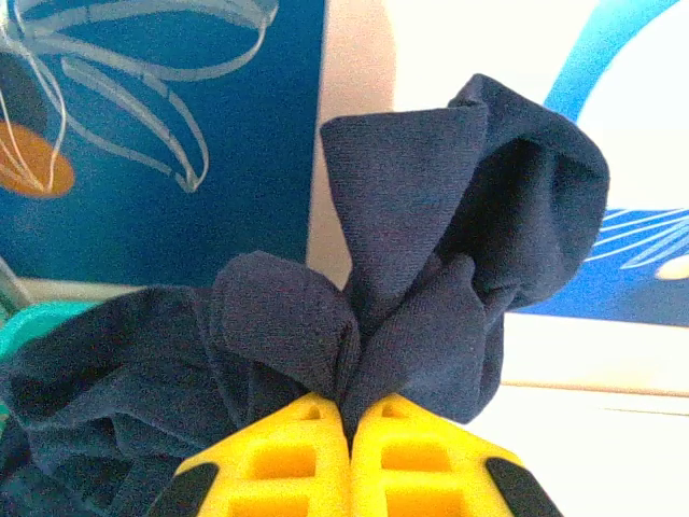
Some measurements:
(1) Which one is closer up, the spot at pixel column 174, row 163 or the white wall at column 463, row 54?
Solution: the white wall at column 463, row 54
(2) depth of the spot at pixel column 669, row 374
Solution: 48.4 cm
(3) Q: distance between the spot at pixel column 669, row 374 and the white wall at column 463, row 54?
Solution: 47.8 cm
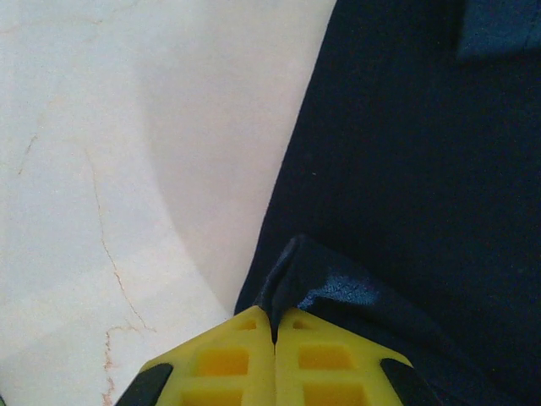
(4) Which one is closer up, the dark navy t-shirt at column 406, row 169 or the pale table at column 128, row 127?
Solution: the dark navy t-shirt
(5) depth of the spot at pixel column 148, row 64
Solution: 13.7 cm
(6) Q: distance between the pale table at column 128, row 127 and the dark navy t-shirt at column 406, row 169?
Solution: 11.5 cm
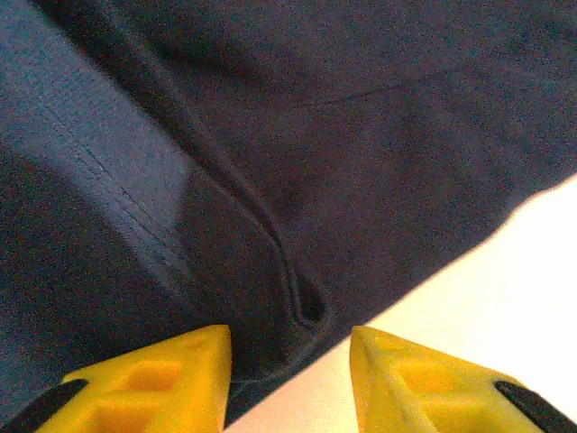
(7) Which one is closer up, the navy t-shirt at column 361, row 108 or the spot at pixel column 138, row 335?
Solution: the spot at pixel column 138, row 335
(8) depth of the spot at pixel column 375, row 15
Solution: 12.8 cm
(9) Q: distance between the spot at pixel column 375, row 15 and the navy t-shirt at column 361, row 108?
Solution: 3.5 cm
